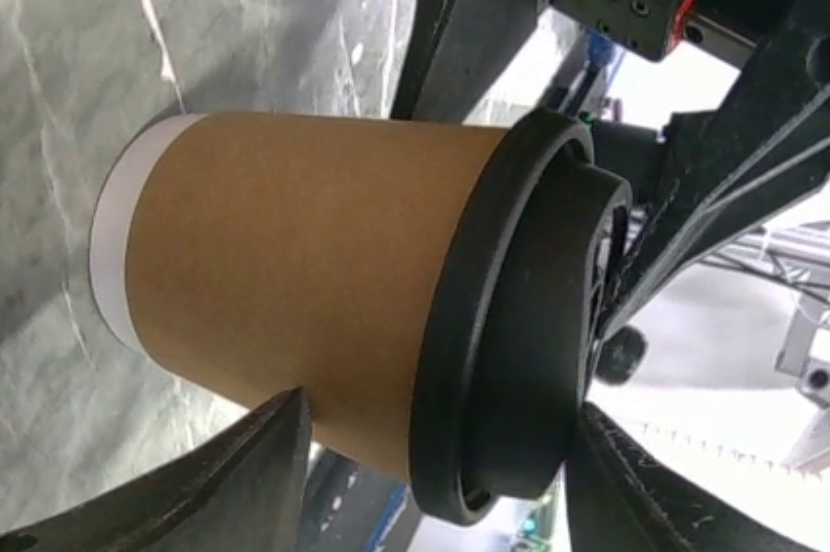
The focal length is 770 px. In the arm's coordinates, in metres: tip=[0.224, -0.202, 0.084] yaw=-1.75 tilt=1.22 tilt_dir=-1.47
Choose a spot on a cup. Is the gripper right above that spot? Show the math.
Cup: at (301, 270)
Going straight down, the gripper lands at: (169, 341)
Offset right in the picture ~ -0.003 m
Offset up in the picture ~ 0.029 m
Picture right, in the arm's axes = (cos(yaw), sin(yaw)) = (cos(-1.75), sin(-1.75)) = (-0.178, -0.984)
Picture up, in the arm's axes = (-sin(yaw), cos(yaw)) = (0.984, -0.178)
Move = offset right * picture right + offset up * picture up = -0.003 * (-0.178, -0.984) + 0.029 * (0.984, -0.178) = (0.029, -0.002) m
New position = tip + move = (0.224, -0.202) + (0.029, -0.002) = (0.253, -0.204) m
Distance to move = sqrt(0.029**2 + (-0.002)**2) = 0.029 m
Lined up (within 0.02 m)? 0.029 >= 0.02, so no
